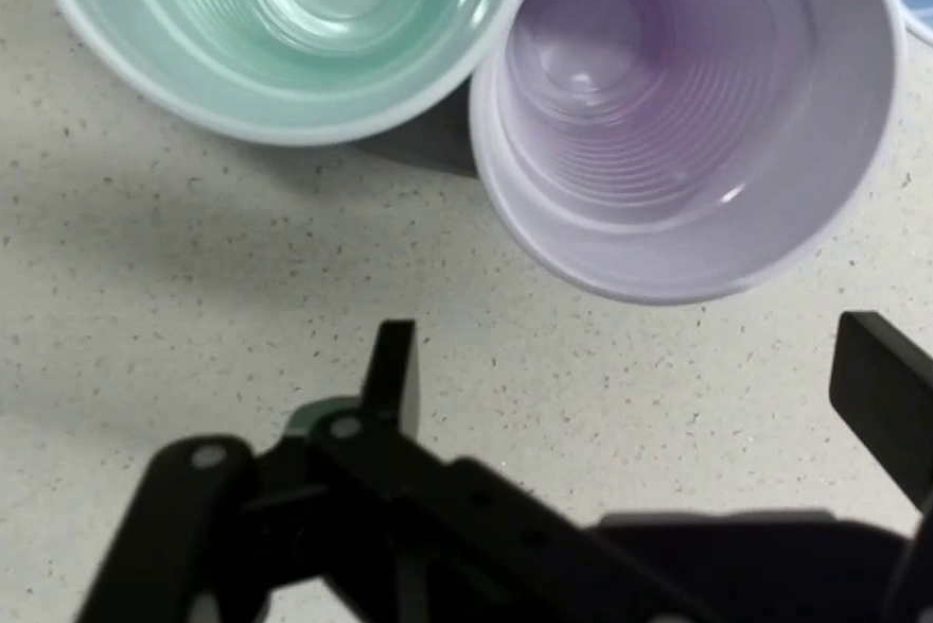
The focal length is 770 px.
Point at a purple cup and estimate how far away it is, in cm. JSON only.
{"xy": [735, 160], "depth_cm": 20.5}
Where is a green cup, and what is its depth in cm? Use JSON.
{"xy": [292, 6], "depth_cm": 25.3}
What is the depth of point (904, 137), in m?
0.307
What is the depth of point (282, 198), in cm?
28.5
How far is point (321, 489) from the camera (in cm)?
10.6
